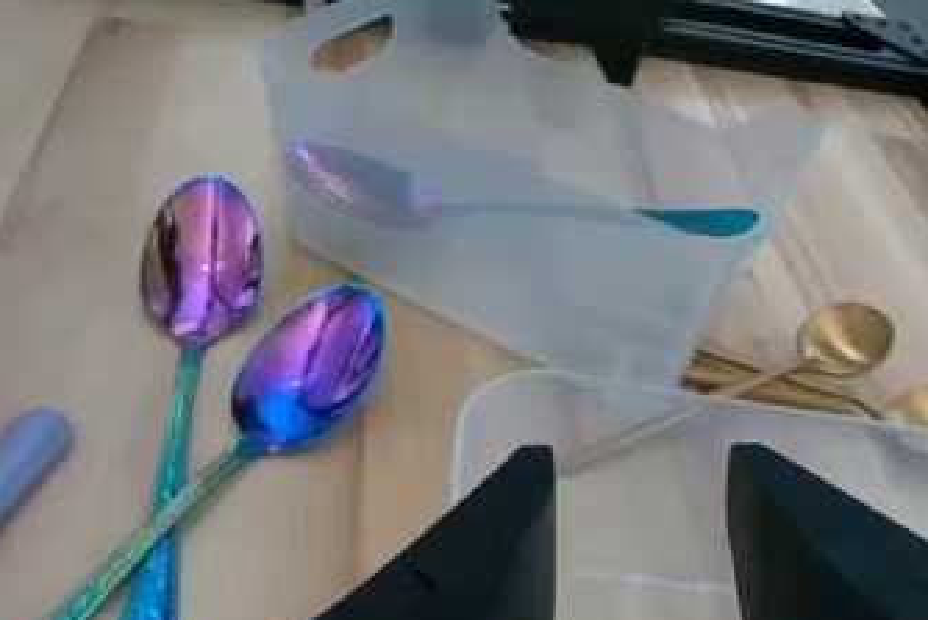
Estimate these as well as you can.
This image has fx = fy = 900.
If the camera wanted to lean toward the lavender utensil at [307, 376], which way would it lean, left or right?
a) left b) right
a
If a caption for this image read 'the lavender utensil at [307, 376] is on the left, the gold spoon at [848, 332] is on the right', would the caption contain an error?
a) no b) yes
a
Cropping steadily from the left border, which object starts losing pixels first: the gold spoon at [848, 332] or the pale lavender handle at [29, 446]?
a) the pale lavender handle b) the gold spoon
a
